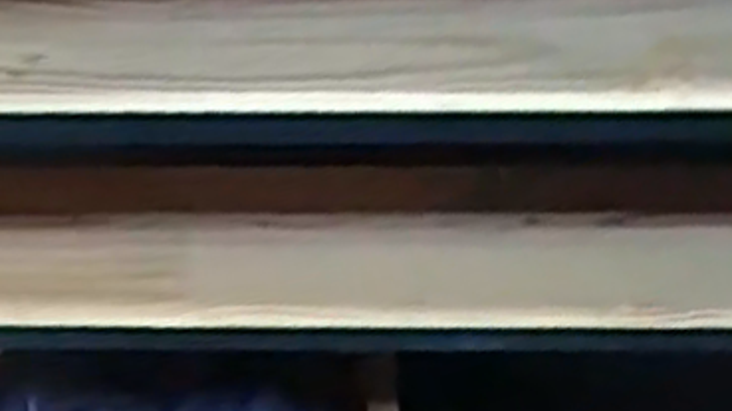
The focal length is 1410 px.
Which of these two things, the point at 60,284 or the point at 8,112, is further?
the point at 60,284

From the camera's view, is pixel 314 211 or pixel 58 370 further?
pixel 58 370

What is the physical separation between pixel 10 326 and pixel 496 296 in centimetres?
39.4

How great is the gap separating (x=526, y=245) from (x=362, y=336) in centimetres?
15.9

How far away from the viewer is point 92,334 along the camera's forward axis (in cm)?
112.6

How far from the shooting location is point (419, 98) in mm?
964

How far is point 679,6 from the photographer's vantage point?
99.7 centimetres

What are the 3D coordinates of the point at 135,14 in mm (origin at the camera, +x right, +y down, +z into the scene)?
(-165, -136, 1007)

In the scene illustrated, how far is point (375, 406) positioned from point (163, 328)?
34.3 centimetres

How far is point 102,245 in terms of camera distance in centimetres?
117.9

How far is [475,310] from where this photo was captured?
3.713ft

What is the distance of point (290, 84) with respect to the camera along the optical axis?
0.961 meters

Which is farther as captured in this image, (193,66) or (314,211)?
(314,211)

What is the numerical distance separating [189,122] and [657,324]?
0.418 m

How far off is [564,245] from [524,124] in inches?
9.06

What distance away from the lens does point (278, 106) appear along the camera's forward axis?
0.962 meters

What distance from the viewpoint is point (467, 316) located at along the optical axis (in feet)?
3.716

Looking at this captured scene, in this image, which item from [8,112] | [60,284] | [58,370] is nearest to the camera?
[8,112]

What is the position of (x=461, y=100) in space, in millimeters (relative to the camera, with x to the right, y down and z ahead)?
(63, -70, 965)

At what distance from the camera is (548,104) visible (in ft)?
3.143

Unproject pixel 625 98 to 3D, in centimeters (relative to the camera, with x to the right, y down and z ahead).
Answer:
(17.1, -7.0, 96.1)

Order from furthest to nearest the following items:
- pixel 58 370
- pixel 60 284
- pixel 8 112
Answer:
pixel 58 370 > pixel 60 284 > pixel 8 112

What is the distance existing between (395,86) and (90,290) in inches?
13.20
